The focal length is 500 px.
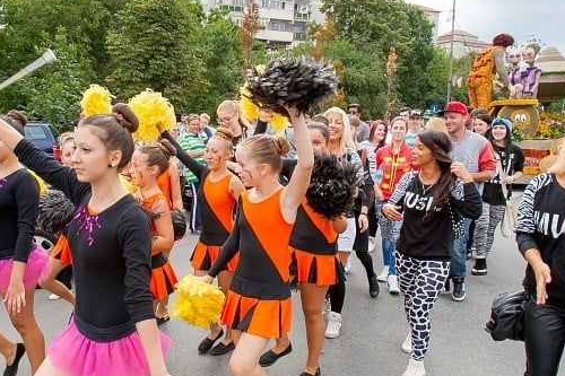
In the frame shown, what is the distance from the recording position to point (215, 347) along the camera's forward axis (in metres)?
4.16

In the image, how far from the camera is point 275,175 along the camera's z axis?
9.76 feet

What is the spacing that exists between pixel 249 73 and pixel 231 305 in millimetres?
1337

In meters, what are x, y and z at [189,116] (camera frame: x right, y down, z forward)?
(-2.25, -1.67, 11.85)

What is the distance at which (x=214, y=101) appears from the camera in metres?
25.0

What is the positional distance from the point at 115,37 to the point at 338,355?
19112 mm

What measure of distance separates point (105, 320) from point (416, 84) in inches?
2014

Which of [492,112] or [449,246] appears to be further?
[492,112]

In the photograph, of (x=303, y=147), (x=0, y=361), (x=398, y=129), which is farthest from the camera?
(x=398, y=129)

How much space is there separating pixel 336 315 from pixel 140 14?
18.4 m

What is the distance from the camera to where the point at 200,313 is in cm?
276

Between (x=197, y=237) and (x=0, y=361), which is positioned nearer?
(x=0, y=361)

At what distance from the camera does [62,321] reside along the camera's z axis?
15.3 ft

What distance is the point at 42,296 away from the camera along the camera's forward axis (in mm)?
5435

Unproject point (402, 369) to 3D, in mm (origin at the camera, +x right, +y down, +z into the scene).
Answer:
(929, 1440, 3997)

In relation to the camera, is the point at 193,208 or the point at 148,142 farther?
the point at 193,208

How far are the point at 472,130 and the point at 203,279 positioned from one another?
5360 mm

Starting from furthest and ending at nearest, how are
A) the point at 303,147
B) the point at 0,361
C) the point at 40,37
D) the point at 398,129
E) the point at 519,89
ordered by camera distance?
the point at 40,37 → the point at 519,89 → the point at 398,129 → the point at 0,361 → the point at 303,147

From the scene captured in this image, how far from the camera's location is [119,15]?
21255 mm

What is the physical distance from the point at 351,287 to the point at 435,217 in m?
2.51

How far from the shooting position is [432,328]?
4.83 m

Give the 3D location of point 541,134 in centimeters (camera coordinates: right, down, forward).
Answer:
(730, -146, 1545)

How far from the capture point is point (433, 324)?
4925 millimetres
